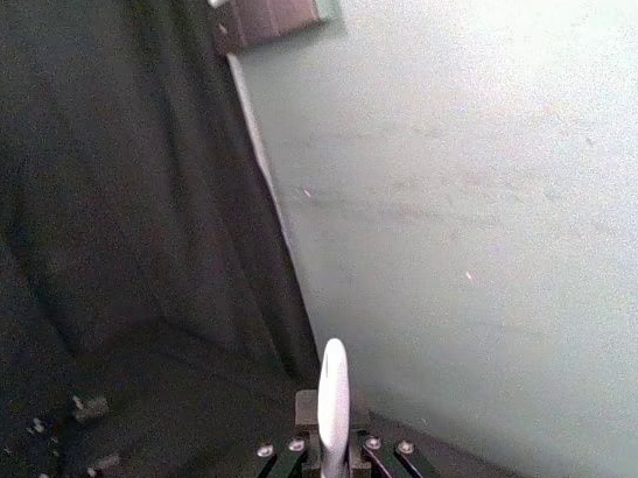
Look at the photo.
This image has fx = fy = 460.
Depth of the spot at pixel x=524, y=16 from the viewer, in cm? Its depth is about 55.6 cm.
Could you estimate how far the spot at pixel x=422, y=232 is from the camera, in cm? About 78.3 cm from the camera.
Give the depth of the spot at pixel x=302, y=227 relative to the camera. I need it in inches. Close to 38.6 in.
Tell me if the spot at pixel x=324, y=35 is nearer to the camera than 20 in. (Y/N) N.
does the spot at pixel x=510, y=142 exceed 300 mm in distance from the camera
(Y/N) Y.
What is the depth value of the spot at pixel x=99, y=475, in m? Estimated at 0.448 m.
